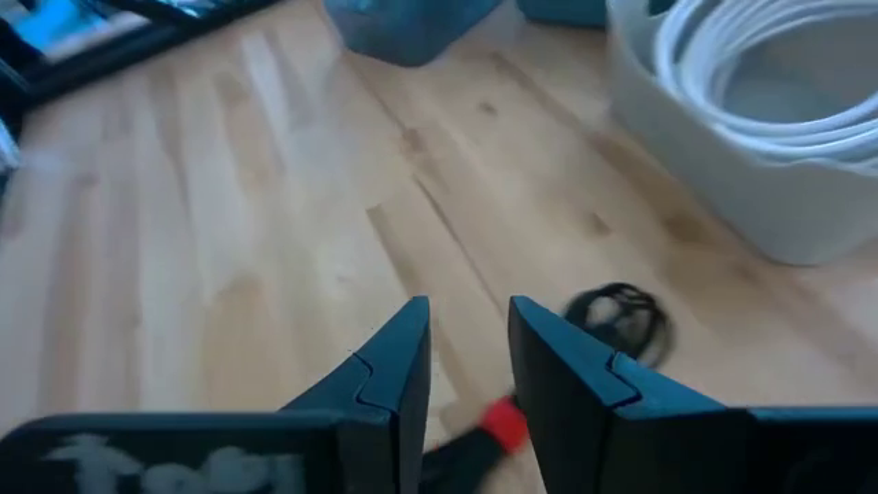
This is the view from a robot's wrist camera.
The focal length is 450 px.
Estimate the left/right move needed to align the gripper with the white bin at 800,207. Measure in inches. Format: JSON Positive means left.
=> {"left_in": -6}
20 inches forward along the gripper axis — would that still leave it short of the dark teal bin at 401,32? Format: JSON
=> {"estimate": false}
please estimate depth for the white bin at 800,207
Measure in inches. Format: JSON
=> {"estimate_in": 8}
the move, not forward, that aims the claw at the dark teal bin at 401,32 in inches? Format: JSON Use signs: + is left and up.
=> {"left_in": 2, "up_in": 4}
